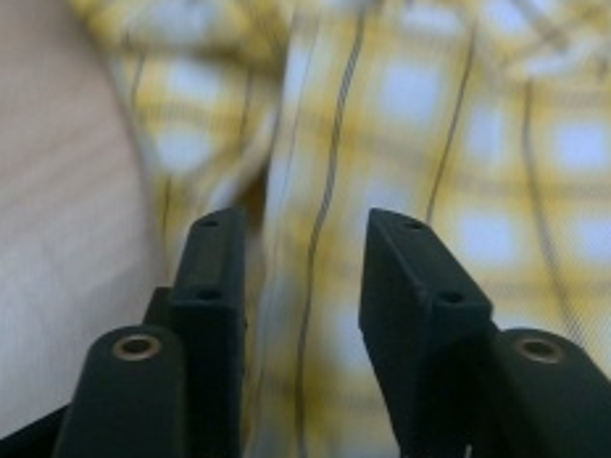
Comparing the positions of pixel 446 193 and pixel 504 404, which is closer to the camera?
pixel 504 404

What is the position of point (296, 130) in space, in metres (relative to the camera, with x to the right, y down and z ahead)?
(-0.003, -0.024, 0.139)

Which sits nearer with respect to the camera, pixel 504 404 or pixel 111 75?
pixel 504 404

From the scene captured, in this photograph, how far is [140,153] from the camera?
144mm

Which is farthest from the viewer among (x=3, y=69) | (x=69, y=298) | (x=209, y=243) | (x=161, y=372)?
(x=3, y=69)

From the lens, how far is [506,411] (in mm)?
65

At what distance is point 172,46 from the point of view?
0.145 meters

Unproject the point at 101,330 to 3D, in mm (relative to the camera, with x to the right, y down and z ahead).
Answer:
(-45, 23, 123)

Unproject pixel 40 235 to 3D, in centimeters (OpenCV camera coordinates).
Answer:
(-6.3, 0.2, 13.0)

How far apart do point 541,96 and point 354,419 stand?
113 mm

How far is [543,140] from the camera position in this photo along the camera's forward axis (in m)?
0.169

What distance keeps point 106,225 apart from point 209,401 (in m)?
0.072

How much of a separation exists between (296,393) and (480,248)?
0.061m

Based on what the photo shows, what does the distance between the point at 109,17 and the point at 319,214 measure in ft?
0.238

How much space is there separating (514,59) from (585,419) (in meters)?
0.145

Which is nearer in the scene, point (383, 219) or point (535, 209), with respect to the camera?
point (383, 219)

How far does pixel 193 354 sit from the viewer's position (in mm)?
74

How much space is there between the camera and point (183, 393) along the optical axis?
2.43 inches

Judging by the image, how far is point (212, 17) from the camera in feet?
0.473

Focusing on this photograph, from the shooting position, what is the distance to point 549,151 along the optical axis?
0.549 ft

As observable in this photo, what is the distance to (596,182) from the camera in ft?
0.544

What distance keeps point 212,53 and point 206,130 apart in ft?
0.068

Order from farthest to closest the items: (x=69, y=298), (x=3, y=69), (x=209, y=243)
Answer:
(x=3, y=69)
(x=69, y=298)
(x=209, y=243)
